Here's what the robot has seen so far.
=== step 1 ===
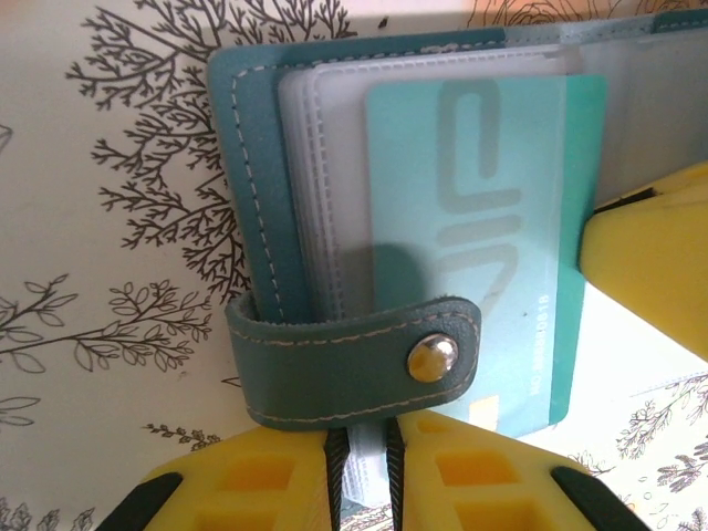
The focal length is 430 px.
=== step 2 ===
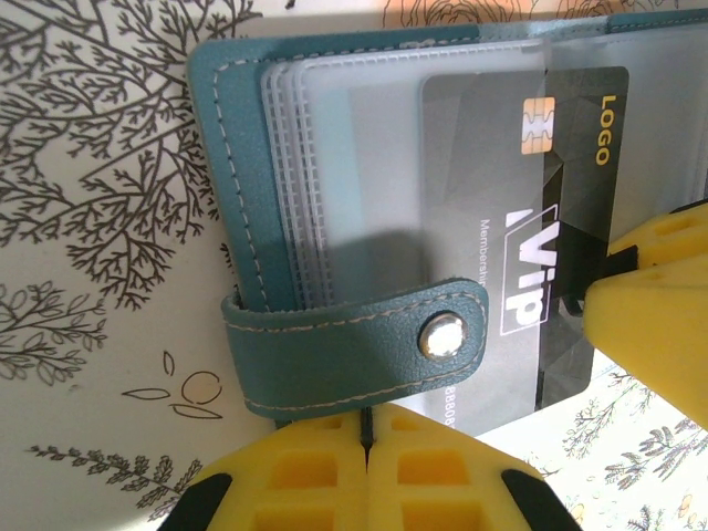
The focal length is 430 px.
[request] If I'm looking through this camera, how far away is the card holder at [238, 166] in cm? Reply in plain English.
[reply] 6.8 cm from the camera.
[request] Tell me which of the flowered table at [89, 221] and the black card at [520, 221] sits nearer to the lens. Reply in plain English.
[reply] I'd say the flowered table.
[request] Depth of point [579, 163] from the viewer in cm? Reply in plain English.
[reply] Roughly 9.8 cm.
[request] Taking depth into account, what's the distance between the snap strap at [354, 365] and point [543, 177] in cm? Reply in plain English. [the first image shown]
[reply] 5.5 cm
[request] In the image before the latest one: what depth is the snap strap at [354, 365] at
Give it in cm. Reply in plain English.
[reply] The snap strap at [354, 365] sits about 7.3 cm away.
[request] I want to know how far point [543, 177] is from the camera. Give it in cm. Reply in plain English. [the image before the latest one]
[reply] Roughly 8.9 cm.
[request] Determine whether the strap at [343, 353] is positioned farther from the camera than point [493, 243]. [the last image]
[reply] no
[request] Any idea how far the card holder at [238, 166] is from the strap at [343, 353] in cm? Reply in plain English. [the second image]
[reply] ~3.5 cm
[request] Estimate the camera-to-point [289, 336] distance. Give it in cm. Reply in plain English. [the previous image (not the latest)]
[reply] Somewhere near 7.1 cm.
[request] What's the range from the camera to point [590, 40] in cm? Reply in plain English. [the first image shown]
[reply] 9.2 cm or so.
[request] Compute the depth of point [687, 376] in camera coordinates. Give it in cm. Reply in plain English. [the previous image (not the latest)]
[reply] Maybe 15.4 cm.
